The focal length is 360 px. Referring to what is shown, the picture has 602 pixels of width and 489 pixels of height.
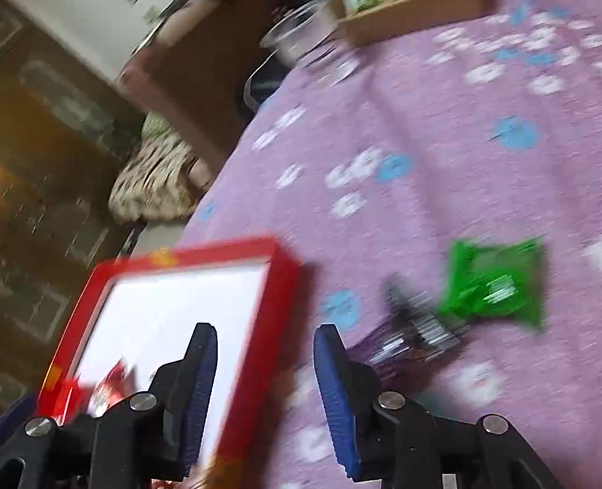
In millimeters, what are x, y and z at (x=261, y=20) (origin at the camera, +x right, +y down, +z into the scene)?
(-141, -936, 1285)

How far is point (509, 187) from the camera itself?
160 millimetres

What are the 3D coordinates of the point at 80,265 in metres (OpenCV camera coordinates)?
(-1.849, 0.179, 2.609)

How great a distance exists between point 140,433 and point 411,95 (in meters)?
0.265

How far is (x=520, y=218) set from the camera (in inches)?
5.85

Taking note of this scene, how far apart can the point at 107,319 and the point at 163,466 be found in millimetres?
303

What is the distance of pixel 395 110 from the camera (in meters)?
0.247

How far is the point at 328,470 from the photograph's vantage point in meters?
0.138

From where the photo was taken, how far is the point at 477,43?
0.232 metres

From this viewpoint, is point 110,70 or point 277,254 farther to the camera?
point 110,70

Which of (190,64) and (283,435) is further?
(190,64)

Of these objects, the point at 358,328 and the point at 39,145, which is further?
the point at 39,145

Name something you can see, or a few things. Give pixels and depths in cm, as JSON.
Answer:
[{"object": "green packet", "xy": [492, 283], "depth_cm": 12.7}, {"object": "purple packet", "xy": [415, 334], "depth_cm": 13.5}]

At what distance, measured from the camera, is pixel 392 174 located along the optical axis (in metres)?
0.217

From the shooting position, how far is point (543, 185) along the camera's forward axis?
0.484ft

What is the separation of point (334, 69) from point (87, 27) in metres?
3.026

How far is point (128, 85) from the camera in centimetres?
108.0

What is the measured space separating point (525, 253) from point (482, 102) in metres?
0.120
